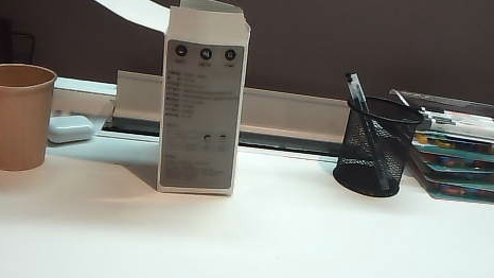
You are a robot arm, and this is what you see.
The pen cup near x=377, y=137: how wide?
7.6 cm
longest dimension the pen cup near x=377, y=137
12.4 cm
